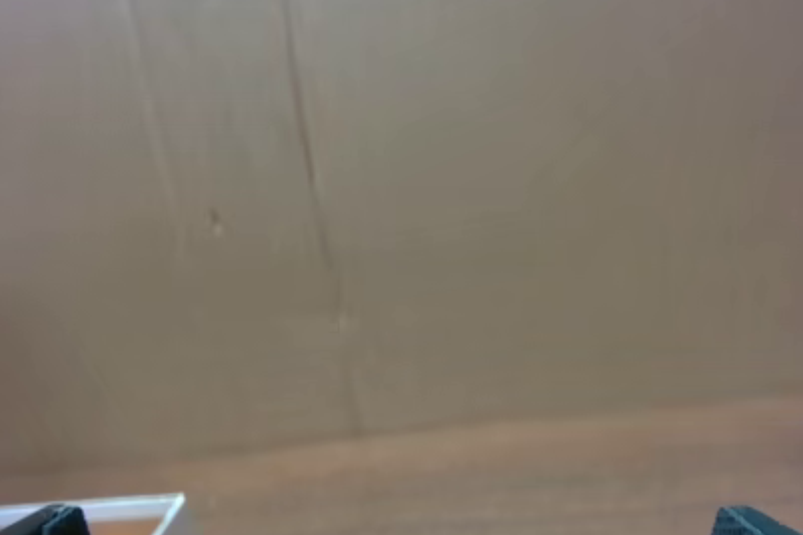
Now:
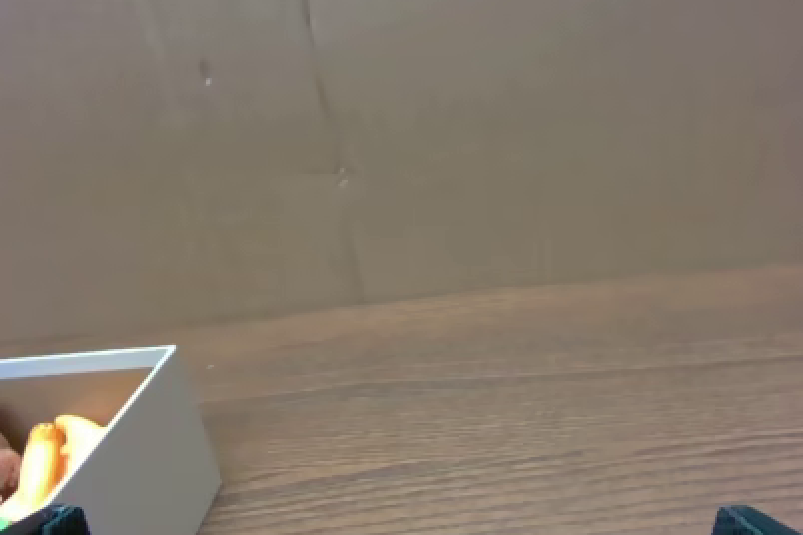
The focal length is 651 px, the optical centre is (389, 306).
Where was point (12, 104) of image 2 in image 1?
[35, 250]
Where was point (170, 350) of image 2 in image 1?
[179, 501]
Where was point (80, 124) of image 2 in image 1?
[97, 268]
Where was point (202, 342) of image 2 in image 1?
[203, 477]
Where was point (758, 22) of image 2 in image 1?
[720, 180]
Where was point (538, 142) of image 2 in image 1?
[526, 285]
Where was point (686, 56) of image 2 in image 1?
[657, 209]
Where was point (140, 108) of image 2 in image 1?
[154, 254]
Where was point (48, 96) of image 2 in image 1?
[69, 243]
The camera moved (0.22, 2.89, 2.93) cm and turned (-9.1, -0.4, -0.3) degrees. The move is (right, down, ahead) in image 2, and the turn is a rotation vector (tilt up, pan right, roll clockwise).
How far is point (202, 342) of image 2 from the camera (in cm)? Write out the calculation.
In image 1: (203, 477)
Lens distortion: small
Corrected for the turn = (203, 477) rotated by (9.1, 0.4, 0.3) degrees = (212, 369)
Parallax in y = 369 - 342 = 27 px
Pixels from centre = 369 - 306 = 63 px
Depth = (focal length × move down - pixels from centre × move ahead) / parallax = (651 × 2.89 - 63 × 2.93) / 27 = (1881.39 - 184.59) / 27 = 1696.8 / 27 = 62.8 cm
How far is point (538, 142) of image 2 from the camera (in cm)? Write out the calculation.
In image 1: (526, 285)
Lens distortion: small
Corrected for the turn = (526, 285) rotated by (9.1, 0.4, 0.3) degrees = (534, 181)
Parallax in y = 181 - 142 = 39 px
Pixels from centre = 181 - 306 = -125 px
Depth = (focal length × move down - pixels from centre × move ahead) / parallax = (651 × 2.89 - (-125) × 2.93) / 39 = (1881.39 - (-366.25)) / 39 = 2247.64 / 39 = 57.6 cm
